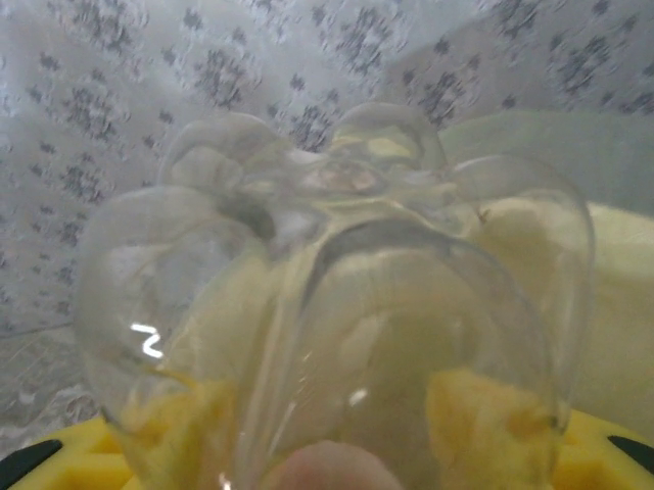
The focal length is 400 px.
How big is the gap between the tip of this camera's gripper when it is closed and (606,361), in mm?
198

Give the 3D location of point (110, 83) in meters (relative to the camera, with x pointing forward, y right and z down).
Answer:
(0.310, -0.171, -0.128)

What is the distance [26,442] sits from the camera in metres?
0.49

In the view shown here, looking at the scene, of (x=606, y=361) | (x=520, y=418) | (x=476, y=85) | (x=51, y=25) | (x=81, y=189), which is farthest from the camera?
(x=81, y=189)

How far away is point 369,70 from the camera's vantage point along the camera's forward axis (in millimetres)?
317

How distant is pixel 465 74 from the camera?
1.064 ft

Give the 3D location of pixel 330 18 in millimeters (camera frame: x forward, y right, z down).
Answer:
(285, 2, -163)

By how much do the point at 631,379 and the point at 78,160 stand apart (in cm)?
44.6

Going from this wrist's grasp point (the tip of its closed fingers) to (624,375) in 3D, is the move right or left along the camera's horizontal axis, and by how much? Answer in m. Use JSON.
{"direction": "right", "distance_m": 0.156}

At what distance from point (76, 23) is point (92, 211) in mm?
199

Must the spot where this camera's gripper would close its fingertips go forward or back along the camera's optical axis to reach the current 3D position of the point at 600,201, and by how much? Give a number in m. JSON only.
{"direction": "forward", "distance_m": 0.067}

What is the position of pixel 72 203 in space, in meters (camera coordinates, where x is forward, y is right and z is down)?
(0.405, -0.263, -0.043)

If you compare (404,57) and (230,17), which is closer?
(230,17)

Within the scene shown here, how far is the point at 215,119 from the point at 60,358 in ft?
1.44

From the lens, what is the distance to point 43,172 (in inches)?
14.65

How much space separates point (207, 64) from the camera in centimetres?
30.5

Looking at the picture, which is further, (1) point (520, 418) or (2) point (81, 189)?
(2) point (81, 189)

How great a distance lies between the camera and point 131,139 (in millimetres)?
351

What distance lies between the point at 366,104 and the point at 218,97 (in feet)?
0.41

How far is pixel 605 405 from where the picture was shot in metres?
0.24

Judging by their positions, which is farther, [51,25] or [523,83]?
[523,83]

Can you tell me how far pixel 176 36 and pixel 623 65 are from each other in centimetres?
35.8

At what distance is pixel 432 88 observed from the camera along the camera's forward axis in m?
0.33

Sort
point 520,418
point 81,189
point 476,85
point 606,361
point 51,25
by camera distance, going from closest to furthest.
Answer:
1. point 520,418
2. point 606,361
3. point 51,25
4. point 476,85
5. point 81,189

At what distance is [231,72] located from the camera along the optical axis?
1.021ft

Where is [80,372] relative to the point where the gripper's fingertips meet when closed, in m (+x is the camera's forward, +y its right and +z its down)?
(0.435, -0.333, 0.134)

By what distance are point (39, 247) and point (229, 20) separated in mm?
352
